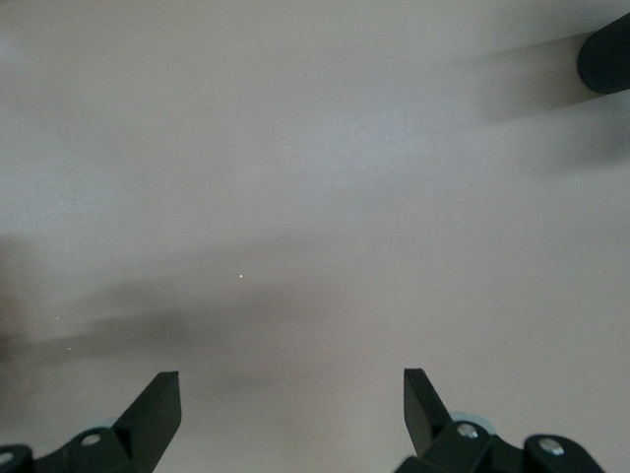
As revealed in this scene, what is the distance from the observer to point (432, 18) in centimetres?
56.0

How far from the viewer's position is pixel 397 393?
0.640 meters

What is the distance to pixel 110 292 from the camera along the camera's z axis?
24.26 inches

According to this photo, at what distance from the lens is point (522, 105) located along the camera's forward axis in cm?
57.6

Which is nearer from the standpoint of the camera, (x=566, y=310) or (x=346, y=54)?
(x=346, y=54)

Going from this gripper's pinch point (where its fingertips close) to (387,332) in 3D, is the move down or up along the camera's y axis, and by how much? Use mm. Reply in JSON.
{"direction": "down", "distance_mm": 95}

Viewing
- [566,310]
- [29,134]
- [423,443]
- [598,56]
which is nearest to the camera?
[423,443]

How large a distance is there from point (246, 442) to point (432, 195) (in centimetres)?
52.0

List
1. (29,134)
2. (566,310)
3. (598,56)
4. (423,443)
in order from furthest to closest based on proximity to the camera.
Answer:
1. (566,310)
2. (29,134)
3. (598,56)
4. (423,443)

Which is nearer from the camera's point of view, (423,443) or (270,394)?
(423,443)

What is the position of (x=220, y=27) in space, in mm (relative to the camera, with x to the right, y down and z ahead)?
(-144, -314, 562)

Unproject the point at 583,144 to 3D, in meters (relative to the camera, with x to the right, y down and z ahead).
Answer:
(0.411, -0.145, 0.583)

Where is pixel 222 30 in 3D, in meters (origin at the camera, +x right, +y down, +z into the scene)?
(-0.141, -0.309, 0.563)

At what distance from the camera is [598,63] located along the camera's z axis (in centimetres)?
52.7

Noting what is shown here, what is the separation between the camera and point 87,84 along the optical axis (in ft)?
1.876

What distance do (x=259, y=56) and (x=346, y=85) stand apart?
0.453ft

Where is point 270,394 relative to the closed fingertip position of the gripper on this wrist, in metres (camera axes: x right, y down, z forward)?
(-0.069, 0.204, 0.477)

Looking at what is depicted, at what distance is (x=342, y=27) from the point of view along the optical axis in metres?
0.562

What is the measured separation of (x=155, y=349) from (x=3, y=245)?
29.1 centimetres

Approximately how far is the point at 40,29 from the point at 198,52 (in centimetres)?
23.4

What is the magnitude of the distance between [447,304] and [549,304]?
6.64 inches

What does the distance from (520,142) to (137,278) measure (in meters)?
0.641

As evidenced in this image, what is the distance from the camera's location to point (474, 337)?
0.626 m

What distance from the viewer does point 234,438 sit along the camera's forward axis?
0.651m

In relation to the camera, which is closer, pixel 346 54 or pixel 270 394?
pixel 346 54

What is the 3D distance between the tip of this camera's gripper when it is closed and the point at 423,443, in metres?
0.058

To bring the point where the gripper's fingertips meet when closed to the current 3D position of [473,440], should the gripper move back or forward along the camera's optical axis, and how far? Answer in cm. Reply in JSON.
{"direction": "back", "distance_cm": 6.4}
